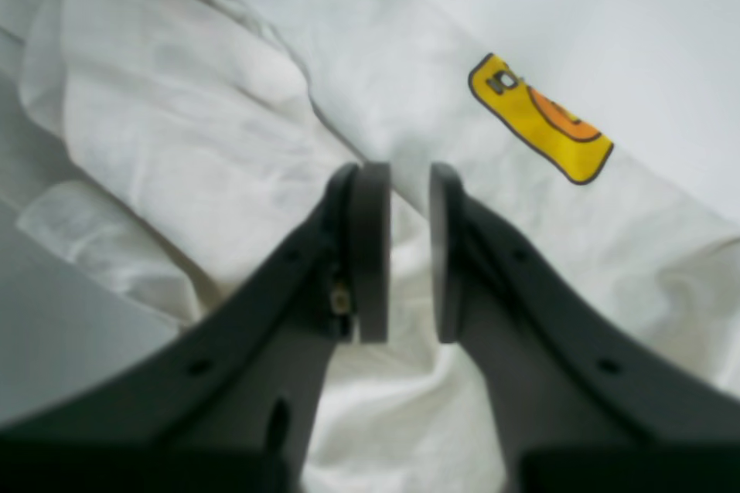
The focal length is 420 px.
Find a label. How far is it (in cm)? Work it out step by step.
Position in the image: (538, 117)
Endpoints: (476, 67), (601, 169)
Apparent size = √((601 - 476)² + (169 - 67)²) = 161 px
Actual size ≈ 8.0 cm
Depth = focal length · actual size / apparent size = 420 · 8.0 / 161 = 20.9 cm
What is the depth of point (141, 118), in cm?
16.2
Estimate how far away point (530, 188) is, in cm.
19.4
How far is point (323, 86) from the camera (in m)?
0.185
